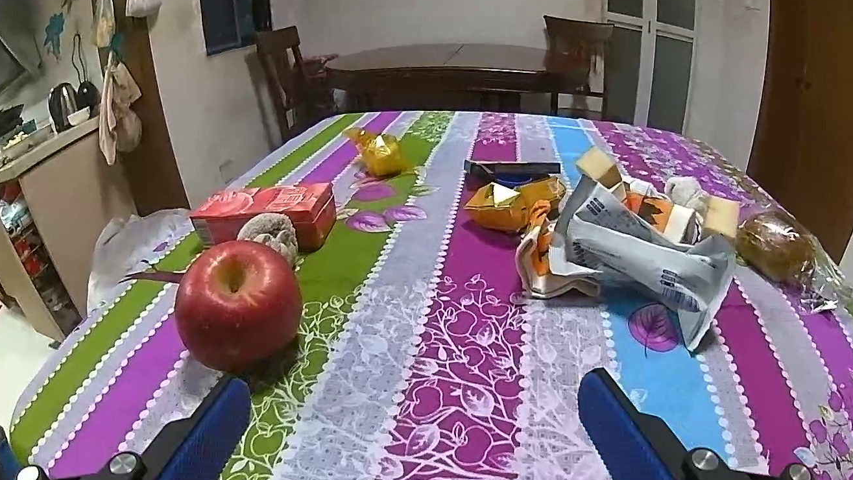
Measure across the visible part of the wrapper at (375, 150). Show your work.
Physical size ≈ 4.9 cm
Endpoints: (361, 159), (396, 138)
Size in pixels = √((396 − 361)² + (159 − 138)²) = 41 px
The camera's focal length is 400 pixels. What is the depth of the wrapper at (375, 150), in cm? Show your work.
Distance from the camera = focal length × physical size ÷ size in pixels = 400 × 4.9 ÷ 41 = 47.8 cm
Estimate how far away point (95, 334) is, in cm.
25.3
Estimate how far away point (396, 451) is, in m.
0.18
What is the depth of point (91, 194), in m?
1.20
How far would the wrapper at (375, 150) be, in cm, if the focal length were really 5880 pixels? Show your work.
Distance from the camera = focal length × physical size ÷ size in pixels = 5880 × 4.9 ÷ 41 = 702.7 cm
